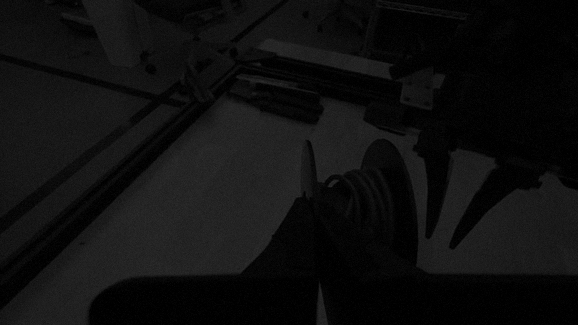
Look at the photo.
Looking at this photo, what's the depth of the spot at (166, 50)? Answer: About 2.21 metres.
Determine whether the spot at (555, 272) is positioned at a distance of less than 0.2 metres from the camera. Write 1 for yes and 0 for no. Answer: 0
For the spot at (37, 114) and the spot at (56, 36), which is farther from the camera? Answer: The spot at (56, 36).
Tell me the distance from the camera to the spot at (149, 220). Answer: About 0.31 metres.
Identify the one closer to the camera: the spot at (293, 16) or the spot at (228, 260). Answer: The spot at (228, 260).
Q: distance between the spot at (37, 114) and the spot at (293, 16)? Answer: About 2.35 metres.
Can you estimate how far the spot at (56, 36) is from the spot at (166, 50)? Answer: About 0.98 metres.
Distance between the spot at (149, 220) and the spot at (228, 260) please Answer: About 0.10 metres.
